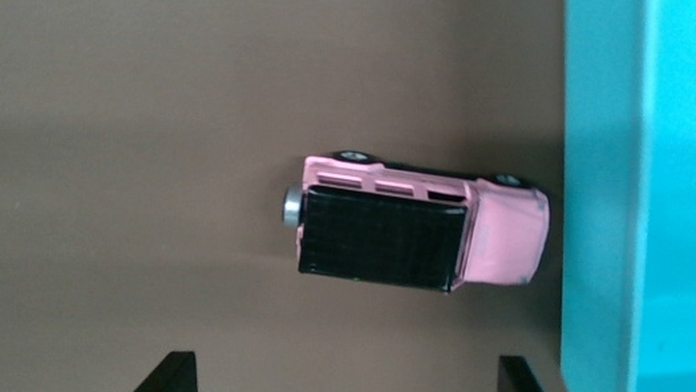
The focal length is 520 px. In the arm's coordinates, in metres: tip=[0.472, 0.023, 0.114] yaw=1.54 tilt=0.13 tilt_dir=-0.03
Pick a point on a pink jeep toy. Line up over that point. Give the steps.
Pink jeep toy: at (375, 221)
Where the gripper would land: (360, 266)
Gap right in the image ≈ 0.007 m
Gap up in the image ≈ 0.022 m
Image right, in the arm's axes = (cos(yaw), sin(yaw)) = (cos(1.54), sin(1.54)) = (0.031, 1.000)
Image up, in the arm's axes = (-sin(yaw), cos(yaw)) = (-1.000, 0.031)
Move = gap right * image right + gap up * image up = 0.007 * (0.031, 1.000) + 0.022 * (-1.000, 0.031) = (-0.022, 0.008) m
Goal = tip + move = (0.472, 0.023) + (-0.022, 0.008) = (0.450, 0.031) m
Distance to move = sqrt((-0.022)^2 + 0.008^2) = 0.023 m
Lined up before the move (within 0.02 m)? 0.023 >= 0.02, so no
